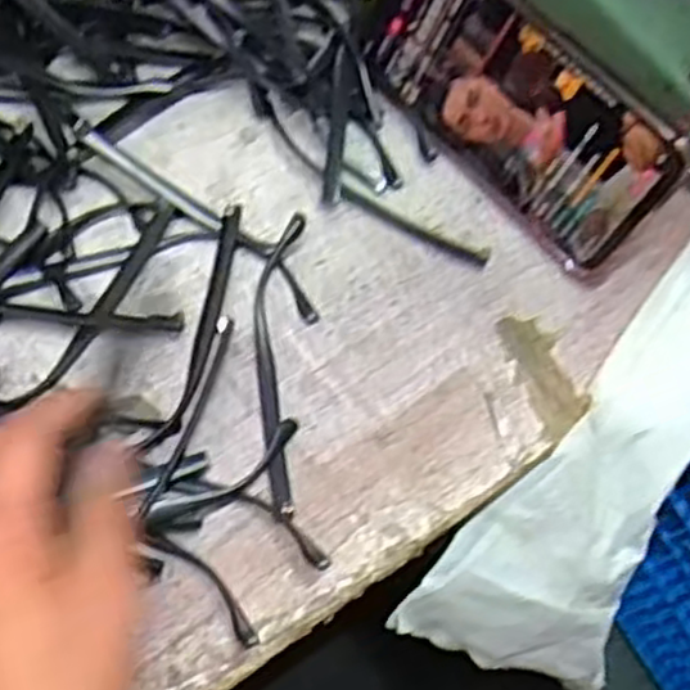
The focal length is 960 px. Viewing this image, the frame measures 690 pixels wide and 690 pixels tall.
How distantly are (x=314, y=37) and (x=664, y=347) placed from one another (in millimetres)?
226

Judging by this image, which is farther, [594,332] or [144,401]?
[594,332]

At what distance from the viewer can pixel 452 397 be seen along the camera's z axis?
43.1 cm

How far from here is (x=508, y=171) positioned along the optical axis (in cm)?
46.6

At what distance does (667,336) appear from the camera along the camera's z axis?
458 millimetres

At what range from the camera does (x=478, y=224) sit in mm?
470

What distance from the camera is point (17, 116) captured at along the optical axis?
0.442 meters

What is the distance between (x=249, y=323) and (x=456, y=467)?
0.364ft

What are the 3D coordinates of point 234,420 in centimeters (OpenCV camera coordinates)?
(-4.8, 3.3, 40.9)

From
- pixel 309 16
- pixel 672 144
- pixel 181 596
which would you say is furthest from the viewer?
pixel 309 16

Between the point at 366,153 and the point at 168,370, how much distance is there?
15.0 cm

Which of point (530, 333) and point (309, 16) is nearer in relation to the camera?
point (530, 333)

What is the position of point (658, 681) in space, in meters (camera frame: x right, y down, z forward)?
(0.368, 0.398, 1.131)

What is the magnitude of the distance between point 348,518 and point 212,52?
0.240m

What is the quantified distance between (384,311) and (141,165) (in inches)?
5.14

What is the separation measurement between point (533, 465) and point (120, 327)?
0.629 ft

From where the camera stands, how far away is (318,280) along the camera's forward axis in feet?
1.463

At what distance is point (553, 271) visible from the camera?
0.466 metres

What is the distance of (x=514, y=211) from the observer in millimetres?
472

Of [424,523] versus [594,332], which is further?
[594,332]

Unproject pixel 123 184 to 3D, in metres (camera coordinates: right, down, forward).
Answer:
(-0.103, -0.074, 0.444)

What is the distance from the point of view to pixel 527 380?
44.1 centimetres

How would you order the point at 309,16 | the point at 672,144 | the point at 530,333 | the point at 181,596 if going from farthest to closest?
the point at 309,16 > the point at 530,333 > the point at 672,144 > the point at 181,596
